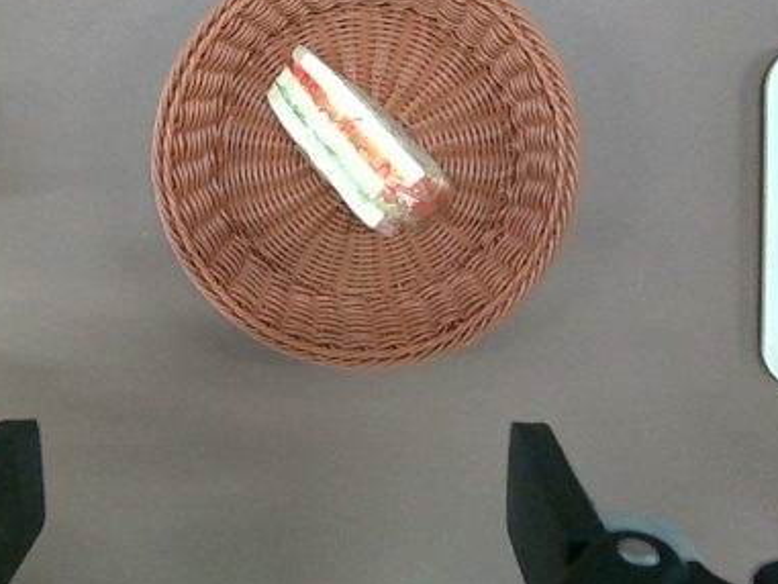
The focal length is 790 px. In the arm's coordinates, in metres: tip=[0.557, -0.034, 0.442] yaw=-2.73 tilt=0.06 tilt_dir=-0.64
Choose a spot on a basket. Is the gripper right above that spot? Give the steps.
Basket: pixel (366, 295)
Going straight down, the gripper lands at: (338, 183)
Error right in the picture ~ 0.020 m
Error up in the picture ~ -0.083 m
Picture right, in the arm's axes = (cos(yaw), sin(yaw)) = (cos(-2.73), sin(-2.73)) = (-0.916, -0.400)
Picture up, in the arm's axes = (-sin(yaw), cos(yaw)) = (0.400, -0.916)
Move = error right * picture right + error up * picture up = 0.020 * (-0.916, -0.400) + (-0.083) * (0.400, -0.916) = (-0.052, 0.068) m
New position = tip + move = (0.557, -0.034) + (-0.052, 0.068) = (0.505, 0.034) m
Distance to move = sqrt((-0.052)**2 + 0.068**2) = 0.086 m
Lined up (within 0.02 m)? 0.086 >= 0.02, so no
